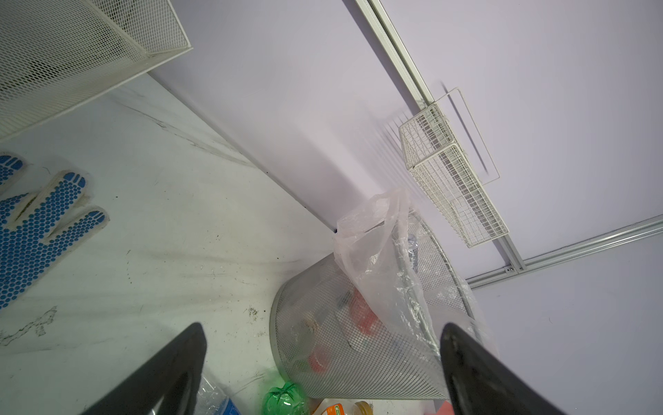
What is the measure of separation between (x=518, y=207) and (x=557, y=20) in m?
0.43

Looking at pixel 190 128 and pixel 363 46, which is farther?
pixel 190 128

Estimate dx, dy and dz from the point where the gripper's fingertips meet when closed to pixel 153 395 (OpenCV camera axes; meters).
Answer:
(-0.048, 0.000, -0.028)

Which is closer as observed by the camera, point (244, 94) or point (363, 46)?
point (363, 46)

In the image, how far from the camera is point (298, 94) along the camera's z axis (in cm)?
50.6

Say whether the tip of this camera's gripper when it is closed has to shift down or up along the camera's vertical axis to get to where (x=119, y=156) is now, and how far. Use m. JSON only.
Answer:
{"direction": "up", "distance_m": 0.120}

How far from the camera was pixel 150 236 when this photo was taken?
341mm

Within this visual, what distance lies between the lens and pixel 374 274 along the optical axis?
26.8 cm

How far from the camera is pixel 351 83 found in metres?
0.48

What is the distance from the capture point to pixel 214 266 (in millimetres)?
394

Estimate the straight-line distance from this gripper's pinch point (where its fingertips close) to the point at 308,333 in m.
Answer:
0.30

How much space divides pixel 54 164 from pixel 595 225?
1.21 metres

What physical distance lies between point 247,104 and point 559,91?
0.65 meters

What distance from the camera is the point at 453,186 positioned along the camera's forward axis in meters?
0.62

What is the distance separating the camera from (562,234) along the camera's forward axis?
0.71 meters

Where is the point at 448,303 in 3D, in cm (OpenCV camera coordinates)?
(23.4, 17.6, 44.3)

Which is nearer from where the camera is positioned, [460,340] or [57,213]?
[460,340]

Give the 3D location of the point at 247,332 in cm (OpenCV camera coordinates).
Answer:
(-12.9, 19.8, 38.7)

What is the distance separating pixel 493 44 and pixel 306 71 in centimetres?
34.9

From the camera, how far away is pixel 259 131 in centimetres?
56.9

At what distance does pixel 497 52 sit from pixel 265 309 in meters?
0.61

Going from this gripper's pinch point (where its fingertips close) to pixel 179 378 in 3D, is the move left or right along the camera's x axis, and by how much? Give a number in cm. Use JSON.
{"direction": "left", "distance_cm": 4.8}

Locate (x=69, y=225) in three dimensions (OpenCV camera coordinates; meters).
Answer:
(-0.304, 0.024, 0.277)

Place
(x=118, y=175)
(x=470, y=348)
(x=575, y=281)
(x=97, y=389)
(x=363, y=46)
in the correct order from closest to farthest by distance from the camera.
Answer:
(x=470, y=348), (x=97, y=389), (x=118, y=175), (x=363, y=46), (x=575, y=281)

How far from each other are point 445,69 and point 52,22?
0.65 m

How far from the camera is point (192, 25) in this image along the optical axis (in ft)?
1.45

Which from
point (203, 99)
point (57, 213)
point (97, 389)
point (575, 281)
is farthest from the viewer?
point (575, 281)
